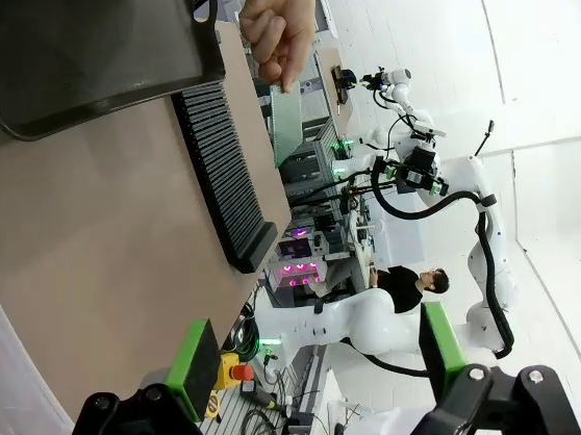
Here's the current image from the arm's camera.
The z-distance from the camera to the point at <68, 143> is 38.7 cm.
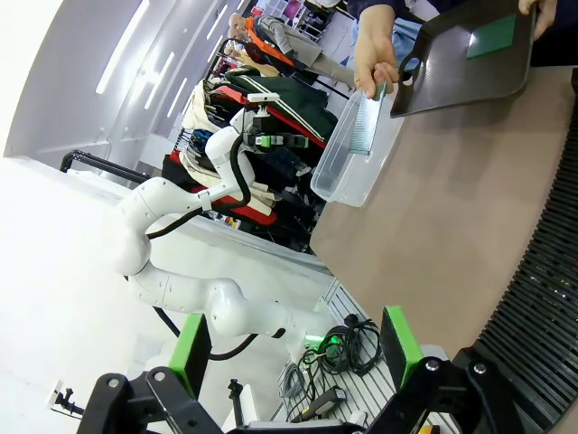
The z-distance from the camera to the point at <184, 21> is 429.4 cm.
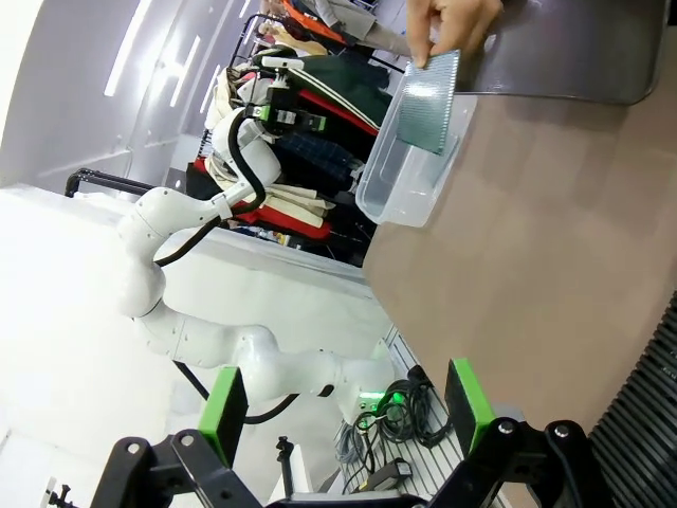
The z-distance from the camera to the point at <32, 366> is 180.3 cm.
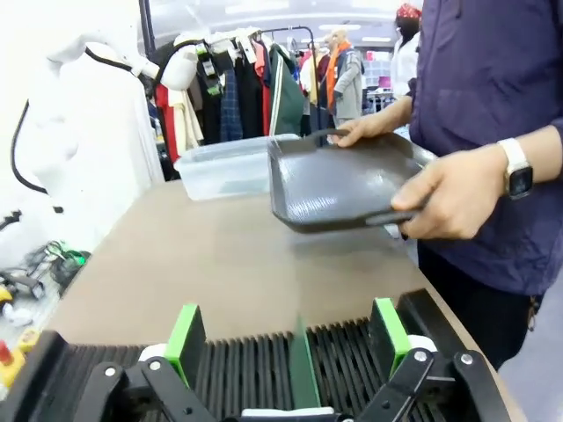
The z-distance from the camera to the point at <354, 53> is 288.2 cm.
